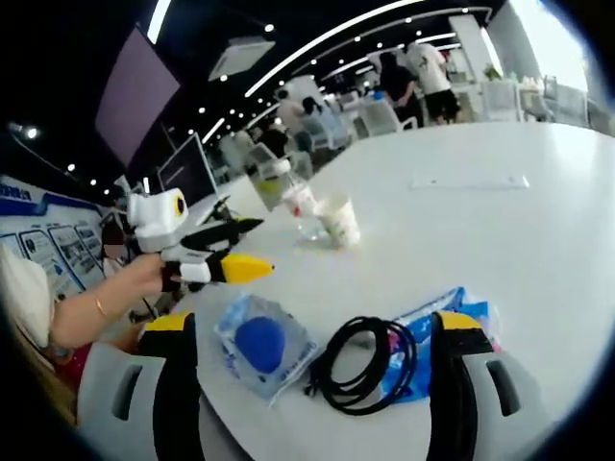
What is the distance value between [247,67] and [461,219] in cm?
380.5

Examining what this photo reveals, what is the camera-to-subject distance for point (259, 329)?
0.875 ft

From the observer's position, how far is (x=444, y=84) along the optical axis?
1492 millimetres

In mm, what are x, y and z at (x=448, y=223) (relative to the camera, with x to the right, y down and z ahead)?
(228, -5, 286)

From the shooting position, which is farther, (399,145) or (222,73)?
(222,73)

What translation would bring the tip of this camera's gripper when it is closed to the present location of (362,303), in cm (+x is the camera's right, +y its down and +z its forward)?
(5.6, 4.6, 12.4)

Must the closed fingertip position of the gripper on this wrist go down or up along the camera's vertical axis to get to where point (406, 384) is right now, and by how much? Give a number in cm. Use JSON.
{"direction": "down", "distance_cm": 8.2}

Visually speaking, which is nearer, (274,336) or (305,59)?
(274,336)

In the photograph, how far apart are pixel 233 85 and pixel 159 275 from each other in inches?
184.11

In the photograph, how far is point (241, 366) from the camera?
228 millimetres

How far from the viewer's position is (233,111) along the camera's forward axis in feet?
13.865

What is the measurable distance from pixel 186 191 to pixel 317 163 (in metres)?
2.601

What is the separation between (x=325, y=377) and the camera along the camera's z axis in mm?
171

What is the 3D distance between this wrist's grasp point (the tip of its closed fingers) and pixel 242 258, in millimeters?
99

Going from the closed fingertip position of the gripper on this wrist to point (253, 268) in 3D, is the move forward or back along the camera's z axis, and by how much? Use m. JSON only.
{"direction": "forward", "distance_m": 0.051}

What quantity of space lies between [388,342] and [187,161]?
29.35 inches

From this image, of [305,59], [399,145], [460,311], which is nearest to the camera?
[460,311]

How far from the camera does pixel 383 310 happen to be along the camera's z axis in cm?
22.6

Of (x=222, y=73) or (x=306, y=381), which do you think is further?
(x=222, y=73)

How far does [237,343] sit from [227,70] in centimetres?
362.1

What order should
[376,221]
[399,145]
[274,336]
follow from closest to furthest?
[274,336], [376,221], [399,145]

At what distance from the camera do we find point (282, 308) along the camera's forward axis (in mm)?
275

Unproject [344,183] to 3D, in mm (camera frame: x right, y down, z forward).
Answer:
(102, -133, 620)

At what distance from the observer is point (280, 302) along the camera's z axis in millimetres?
320

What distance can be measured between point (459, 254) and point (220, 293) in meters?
0.472

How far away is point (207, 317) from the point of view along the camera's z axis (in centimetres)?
36.3

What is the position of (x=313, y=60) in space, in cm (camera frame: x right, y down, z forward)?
(5.2, -425.6, 392.4)
